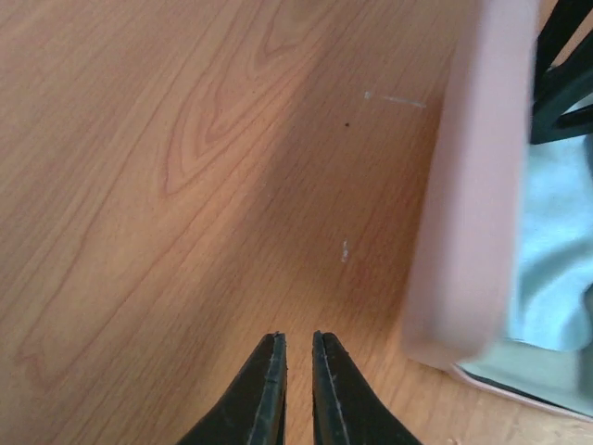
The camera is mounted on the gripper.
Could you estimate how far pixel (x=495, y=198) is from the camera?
3.2 inches

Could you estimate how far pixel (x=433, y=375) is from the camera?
5.6 inches

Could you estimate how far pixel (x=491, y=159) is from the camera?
3.3 inches

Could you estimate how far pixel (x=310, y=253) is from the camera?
6.3 inches

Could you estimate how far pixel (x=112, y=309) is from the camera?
5.9 inches

